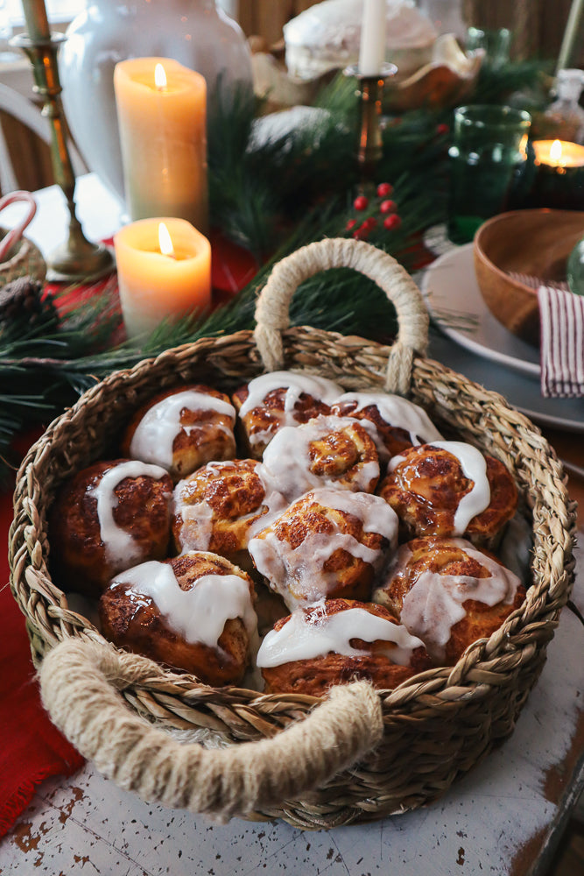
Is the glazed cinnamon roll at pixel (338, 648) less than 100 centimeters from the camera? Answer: yes
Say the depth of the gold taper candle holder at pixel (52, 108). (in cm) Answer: 84.0
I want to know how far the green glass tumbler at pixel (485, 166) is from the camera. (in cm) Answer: 93.6
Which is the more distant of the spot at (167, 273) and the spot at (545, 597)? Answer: spot at (167, 273)
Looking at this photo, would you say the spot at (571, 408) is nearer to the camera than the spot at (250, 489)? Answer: no
